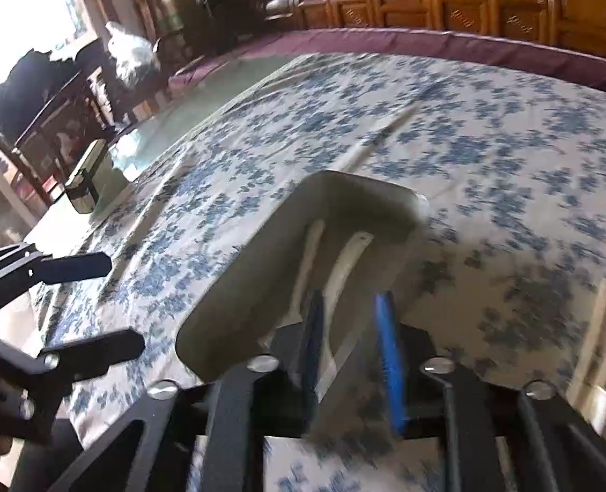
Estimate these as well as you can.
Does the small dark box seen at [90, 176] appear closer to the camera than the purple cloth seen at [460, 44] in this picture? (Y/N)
Y
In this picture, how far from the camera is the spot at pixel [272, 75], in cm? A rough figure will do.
66
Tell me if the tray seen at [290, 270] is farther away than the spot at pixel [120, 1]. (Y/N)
N
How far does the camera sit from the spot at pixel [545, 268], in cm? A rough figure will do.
22
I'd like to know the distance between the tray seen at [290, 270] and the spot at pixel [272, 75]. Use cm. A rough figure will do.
54
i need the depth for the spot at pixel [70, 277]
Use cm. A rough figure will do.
18
